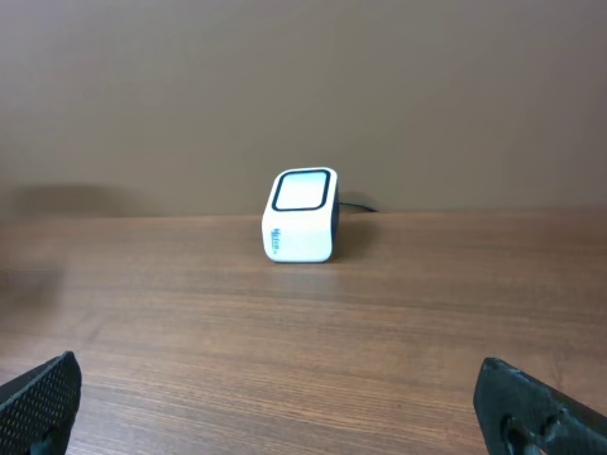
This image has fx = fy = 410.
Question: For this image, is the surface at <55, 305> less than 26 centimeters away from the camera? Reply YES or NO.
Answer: NO

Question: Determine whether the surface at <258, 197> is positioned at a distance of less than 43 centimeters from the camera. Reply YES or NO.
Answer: NO

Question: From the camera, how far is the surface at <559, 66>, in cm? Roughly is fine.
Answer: That's 50 centimeters.

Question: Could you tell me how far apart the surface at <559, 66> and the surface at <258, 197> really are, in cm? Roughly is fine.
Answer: Roughly 44 centimeters.

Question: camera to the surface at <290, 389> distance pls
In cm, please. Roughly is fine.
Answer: Looks like 34 centimeters.

